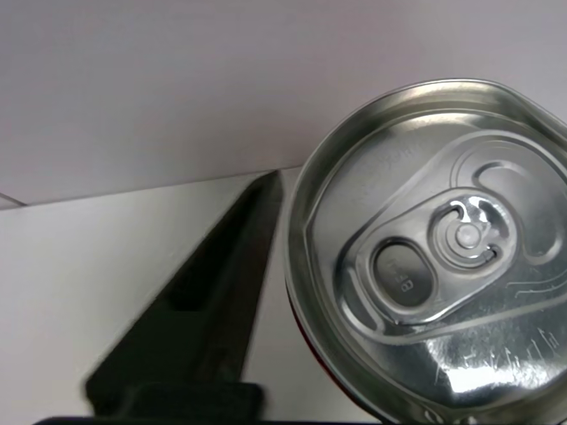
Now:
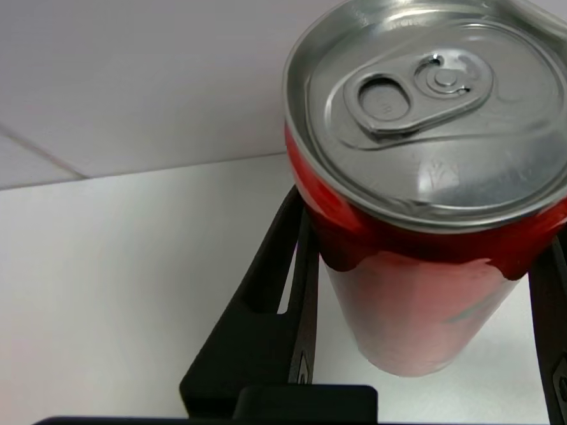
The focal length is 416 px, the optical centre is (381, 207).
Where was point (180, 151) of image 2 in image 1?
[132, 173]
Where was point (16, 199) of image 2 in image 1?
out of view
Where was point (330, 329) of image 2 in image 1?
[301, 369]
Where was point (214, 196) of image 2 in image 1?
[172, 221]
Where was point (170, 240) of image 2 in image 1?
[122, 272]
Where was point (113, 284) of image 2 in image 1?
[56, 324]
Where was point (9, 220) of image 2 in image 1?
out of view
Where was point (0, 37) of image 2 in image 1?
out of view
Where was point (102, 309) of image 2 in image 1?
[43, 353]
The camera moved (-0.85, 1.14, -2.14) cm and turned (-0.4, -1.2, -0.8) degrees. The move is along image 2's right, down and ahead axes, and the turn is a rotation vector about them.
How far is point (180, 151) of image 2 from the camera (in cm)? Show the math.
In image 1: (132, 173)
Lens distortion: small
With the camera's turn undone = (132, 173) rotated by (0.4, 1.2, 0.8) degrees = (144, 167)
Parallax in x = 144 − 180 = -36 px
Pixels from centre = 144 − 381 = -237 px
Depth = (focal length × move right − pixels from centre × move ahead) ÷ parallax = (416 × (-0.85) − (-237) × (-2.14)) ÷ (-36) = (-353.6 − 507.18) ÷ (-36) = -860.78 ÷ (-36) = 23.9 cm
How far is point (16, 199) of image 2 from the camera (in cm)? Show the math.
In image 1: out of view, so can't triangulate
Depth ≈ 24.0 cm
